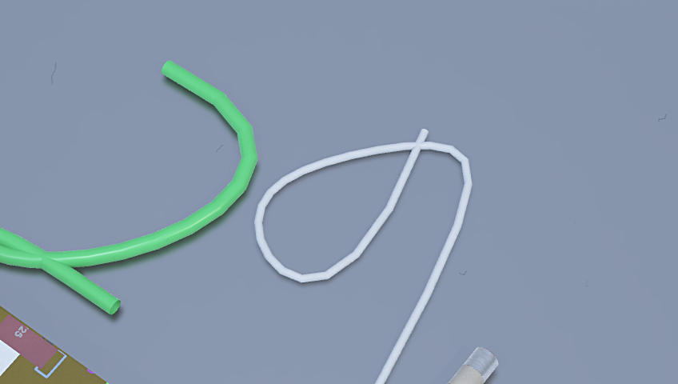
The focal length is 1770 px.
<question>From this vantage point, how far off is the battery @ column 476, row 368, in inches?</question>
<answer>About 26.4 in</answer>
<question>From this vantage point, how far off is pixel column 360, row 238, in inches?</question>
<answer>About 27.9 in</answer>
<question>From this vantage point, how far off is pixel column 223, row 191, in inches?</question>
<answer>About 28.1 in</answer>
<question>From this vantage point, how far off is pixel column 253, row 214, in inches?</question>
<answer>About 28.2 in</answer>
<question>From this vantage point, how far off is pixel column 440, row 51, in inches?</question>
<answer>About 29.7 in</answer>
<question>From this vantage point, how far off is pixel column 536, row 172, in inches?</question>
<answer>About 28.5 in</answer>
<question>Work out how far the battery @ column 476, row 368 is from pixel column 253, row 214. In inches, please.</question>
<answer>About 4.5 in</answer>
